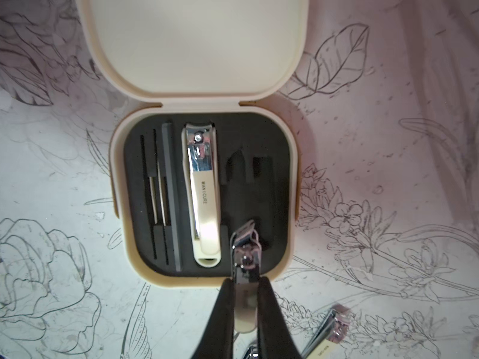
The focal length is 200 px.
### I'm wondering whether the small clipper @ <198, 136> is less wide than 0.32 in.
no

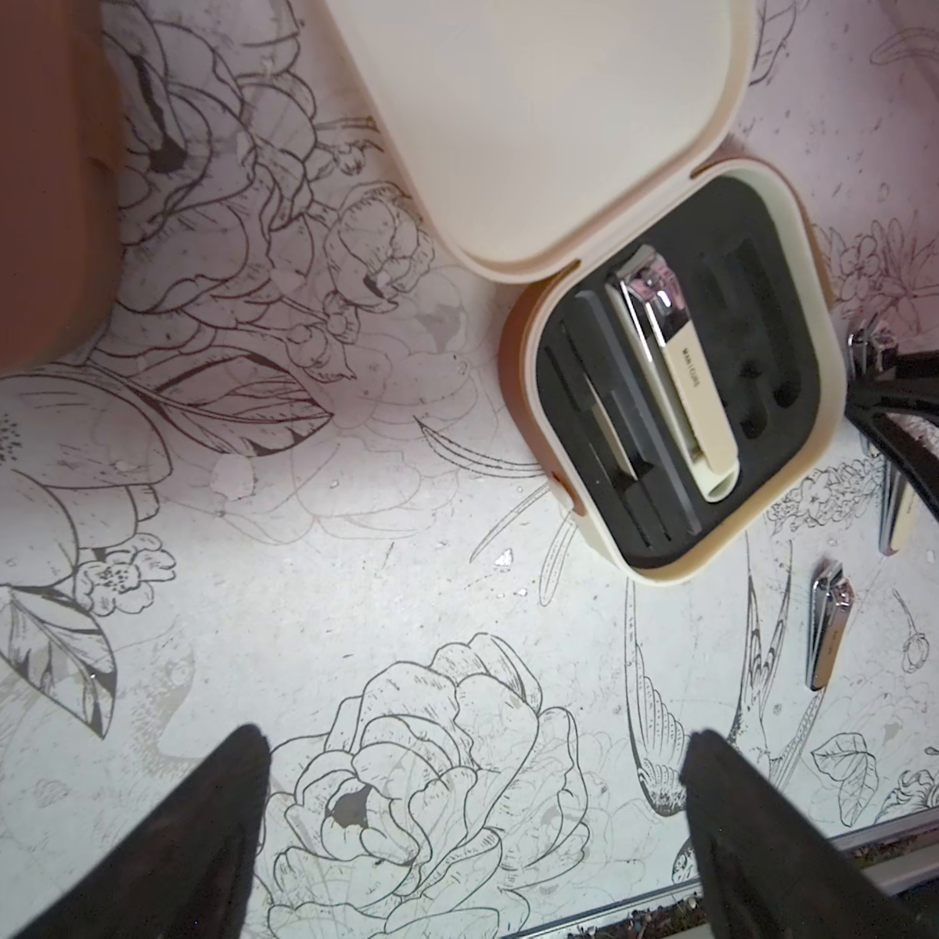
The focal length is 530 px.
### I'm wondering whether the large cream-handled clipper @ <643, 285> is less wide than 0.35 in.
no

